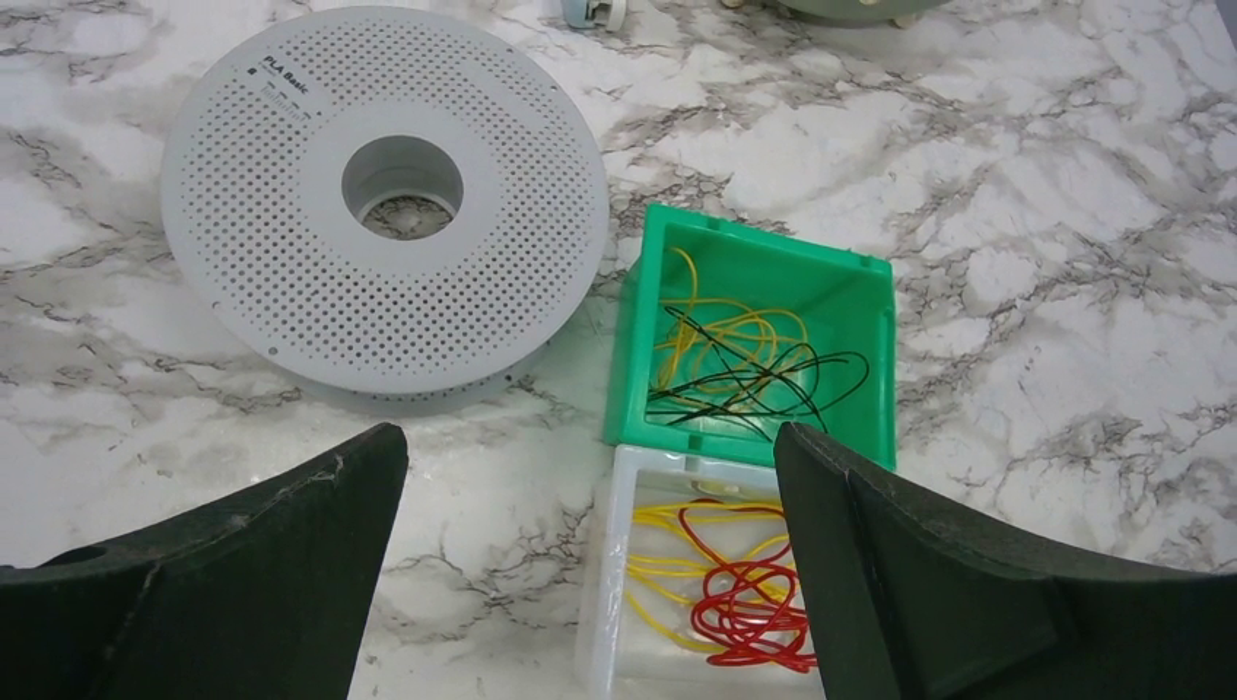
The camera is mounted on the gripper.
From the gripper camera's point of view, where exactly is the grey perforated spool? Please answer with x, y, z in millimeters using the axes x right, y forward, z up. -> (-122, 302, 121)
